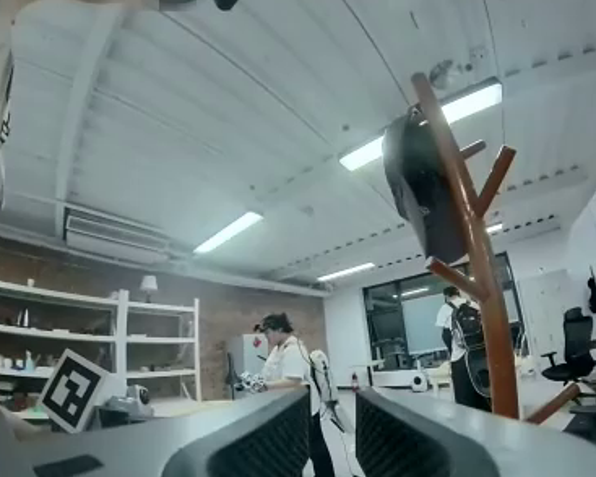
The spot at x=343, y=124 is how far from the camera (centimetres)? Roughly 189.0 centimetres.
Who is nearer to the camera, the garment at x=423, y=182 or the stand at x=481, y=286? The stand, I think.
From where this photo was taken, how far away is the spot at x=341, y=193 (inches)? The depth is 109.9 inches.
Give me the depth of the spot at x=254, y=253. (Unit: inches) Around 168.5 inches.
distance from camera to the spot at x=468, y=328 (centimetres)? 162.0 centimetres.
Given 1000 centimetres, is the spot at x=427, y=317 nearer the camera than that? yep
